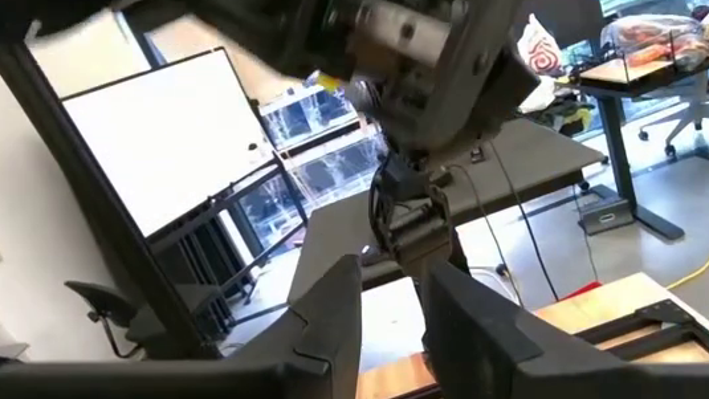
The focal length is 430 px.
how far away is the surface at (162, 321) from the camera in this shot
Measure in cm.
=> 64.0
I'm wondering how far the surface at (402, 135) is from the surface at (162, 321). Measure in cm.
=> 63.1
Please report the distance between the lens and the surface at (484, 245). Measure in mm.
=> 2666
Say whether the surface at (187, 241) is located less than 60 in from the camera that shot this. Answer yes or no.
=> No.
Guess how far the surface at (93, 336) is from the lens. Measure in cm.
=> 271.7
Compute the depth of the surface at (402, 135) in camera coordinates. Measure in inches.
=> 4.9
